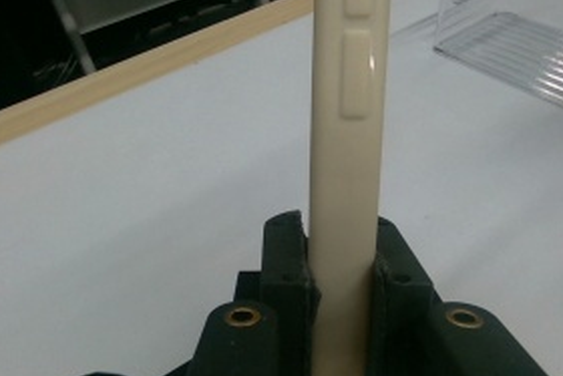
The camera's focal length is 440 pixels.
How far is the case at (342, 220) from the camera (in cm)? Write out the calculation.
Real size ≈ 1.2 cm
Edges: (311, 220), (377, 222)
Size in pixels = sqrt((377 - 311)^2 + (222 - 220)^2) = 66 px
Distance from the camera = focal length * real size / size in pixels = 440 * 1.2 / 66 = 8.0 cm
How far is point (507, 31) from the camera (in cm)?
36.0
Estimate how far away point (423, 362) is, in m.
0.075
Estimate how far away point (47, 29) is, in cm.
136.7
